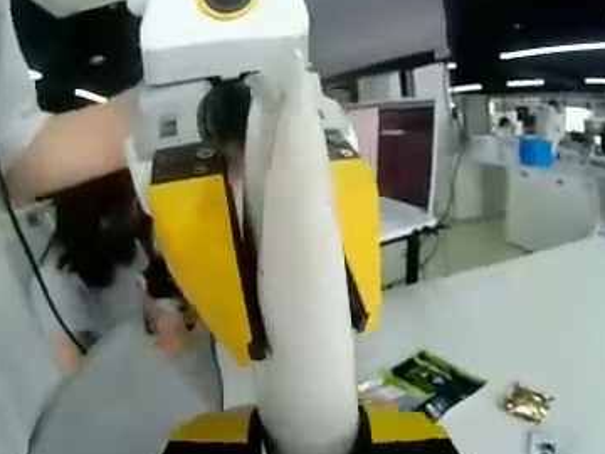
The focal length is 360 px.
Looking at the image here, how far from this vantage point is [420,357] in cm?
47.0

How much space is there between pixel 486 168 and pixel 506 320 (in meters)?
3.290

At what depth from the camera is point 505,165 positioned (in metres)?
2.801

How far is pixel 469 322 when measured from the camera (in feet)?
1.798

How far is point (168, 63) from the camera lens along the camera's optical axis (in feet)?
0.454

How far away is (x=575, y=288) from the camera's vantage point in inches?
23.32

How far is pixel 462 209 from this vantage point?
3.523 meters

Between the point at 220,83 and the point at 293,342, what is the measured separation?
127 millimetres

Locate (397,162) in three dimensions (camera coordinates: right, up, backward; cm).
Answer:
(20.4, 14.2, -74.7)

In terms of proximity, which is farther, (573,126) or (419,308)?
(573,126)

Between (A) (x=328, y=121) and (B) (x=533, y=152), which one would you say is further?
(B) (x=533, y=152)

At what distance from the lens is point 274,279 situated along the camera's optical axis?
74mm

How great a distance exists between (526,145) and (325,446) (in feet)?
10.617

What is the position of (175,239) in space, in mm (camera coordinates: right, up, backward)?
(-32, -3, -85)

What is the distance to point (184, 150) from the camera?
0.366ft

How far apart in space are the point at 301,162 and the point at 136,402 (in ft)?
1.008

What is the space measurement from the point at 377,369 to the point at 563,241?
242.4 cm

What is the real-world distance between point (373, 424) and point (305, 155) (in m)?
0.073

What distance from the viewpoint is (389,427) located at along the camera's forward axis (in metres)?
0.083

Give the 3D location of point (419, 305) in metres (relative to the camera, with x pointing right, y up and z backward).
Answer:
(0.217, -0.143, -0.626)

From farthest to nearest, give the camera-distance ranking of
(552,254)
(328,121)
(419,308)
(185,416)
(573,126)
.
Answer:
(573,126)
(552,254)
(419,308)
(185,416)
(328,121)

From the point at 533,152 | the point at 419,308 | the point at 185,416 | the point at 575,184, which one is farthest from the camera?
the point at 533,152

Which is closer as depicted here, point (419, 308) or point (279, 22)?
point (279, 22)
